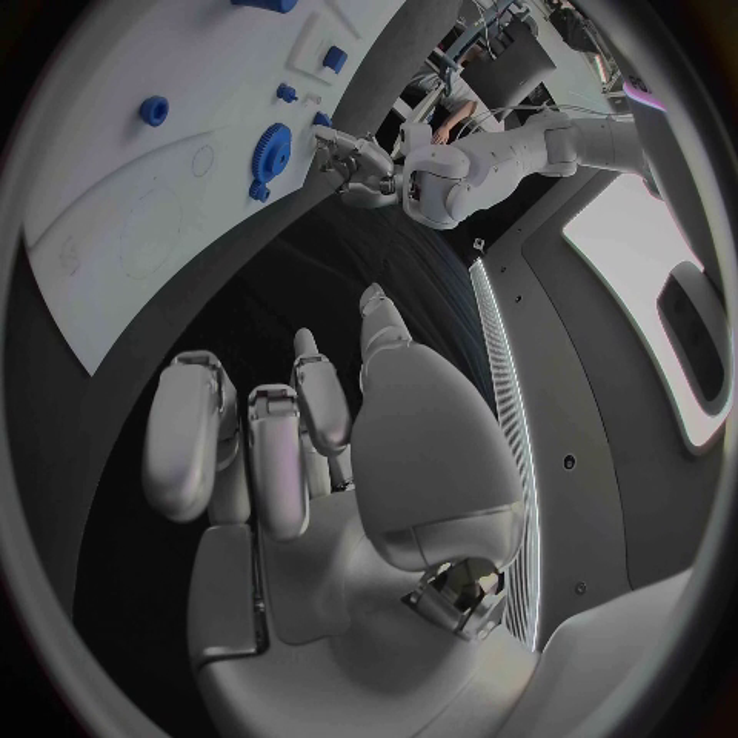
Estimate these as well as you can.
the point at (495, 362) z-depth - 1.76 m
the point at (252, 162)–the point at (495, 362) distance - 2.12 m
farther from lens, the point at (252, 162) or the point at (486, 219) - the point at (486, 219)
